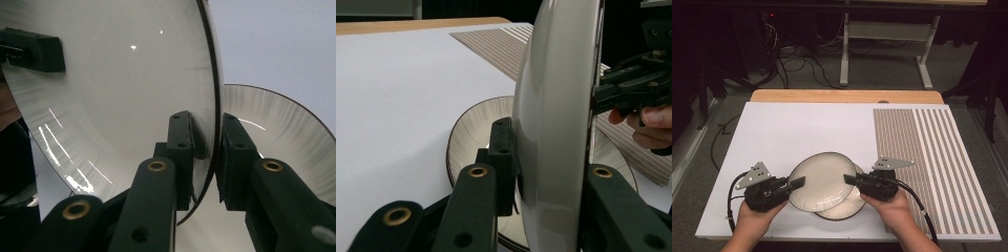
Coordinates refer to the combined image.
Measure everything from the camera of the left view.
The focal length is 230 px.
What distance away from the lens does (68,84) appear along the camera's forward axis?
6.74 inches

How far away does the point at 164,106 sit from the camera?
5.09 inches

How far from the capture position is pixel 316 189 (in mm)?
122

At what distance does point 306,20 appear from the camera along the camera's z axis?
296 millimetres

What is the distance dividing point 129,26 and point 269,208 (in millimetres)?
117

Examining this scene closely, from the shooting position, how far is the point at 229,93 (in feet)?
0.615

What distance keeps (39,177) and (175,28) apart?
236 millimetres

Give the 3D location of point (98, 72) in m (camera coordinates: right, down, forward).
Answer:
(-0.046, -0.036, 0.156)

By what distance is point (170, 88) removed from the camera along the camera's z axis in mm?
129

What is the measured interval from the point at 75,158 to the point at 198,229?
0.347ft

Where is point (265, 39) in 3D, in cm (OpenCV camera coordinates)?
(13.2, -11.7, 30.0)

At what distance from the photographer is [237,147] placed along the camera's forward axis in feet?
0.251

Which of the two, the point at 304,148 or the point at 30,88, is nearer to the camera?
the point at 304,148

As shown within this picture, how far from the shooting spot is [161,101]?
13.1 cm

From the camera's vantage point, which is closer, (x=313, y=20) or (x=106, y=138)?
(x=106, y=138)

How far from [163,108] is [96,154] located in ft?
0.253

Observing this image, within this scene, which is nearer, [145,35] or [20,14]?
[145,35]
